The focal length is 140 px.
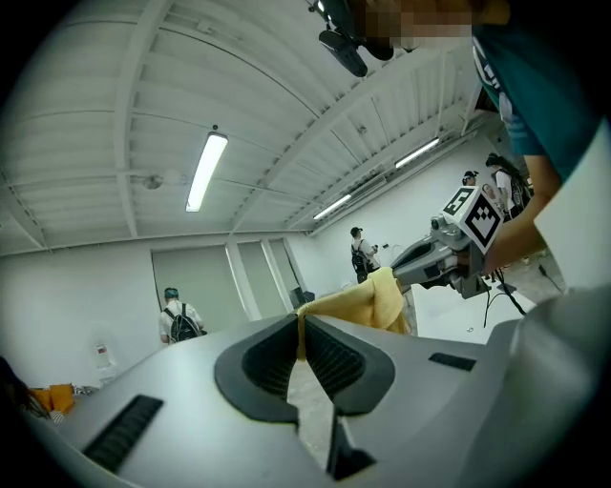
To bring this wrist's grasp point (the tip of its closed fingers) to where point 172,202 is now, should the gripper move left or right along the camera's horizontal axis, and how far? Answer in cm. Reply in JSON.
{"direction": "left", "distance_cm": 211.8}

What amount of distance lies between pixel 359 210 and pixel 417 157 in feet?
8.291

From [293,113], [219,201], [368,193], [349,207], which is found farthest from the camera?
[349,207]

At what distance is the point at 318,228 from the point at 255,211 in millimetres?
2552

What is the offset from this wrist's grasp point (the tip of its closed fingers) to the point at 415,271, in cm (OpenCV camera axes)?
(15.5, -1.2, 6.7)

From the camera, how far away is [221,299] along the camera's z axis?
8.907ft

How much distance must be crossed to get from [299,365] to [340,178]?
3978 millimetres

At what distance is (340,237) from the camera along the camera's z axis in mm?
5332

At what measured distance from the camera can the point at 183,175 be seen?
4.181 ft

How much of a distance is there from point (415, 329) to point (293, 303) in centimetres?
328.1

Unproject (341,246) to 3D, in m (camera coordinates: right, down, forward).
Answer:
(1.422, 0.127, 5.336)

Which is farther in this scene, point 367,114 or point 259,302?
point 259,302

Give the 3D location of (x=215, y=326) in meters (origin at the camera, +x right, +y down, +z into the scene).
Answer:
(-1.758, 1.668, 2.372)

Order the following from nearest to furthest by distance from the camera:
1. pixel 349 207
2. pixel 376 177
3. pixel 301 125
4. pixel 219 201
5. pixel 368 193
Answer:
pixel 301 125 < pixel 219 201 < pixel 376 177 < pixel 368 193 < pixel 349 207

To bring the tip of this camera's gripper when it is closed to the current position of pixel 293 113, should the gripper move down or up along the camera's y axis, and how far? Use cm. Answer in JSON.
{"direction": "up", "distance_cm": 162.5}

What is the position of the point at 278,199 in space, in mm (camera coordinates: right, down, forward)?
(-582, -1001, 3208)

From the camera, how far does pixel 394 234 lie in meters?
4.204

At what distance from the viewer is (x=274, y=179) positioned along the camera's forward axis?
220.4 cm

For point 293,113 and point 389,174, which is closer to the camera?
point 293,113

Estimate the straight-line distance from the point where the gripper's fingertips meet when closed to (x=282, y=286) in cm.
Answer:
400.4

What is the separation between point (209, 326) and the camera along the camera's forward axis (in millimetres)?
2294

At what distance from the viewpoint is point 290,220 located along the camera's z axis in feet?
14.833

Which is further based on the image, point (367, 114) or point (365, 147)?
point (365, 147)

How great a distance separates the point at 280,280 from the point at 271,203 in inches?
82.81

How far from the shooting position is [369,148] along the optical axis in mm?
2535

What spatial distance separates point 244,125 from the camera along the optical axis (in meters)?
1.309

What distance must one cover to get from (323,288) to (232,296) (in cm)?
323.7
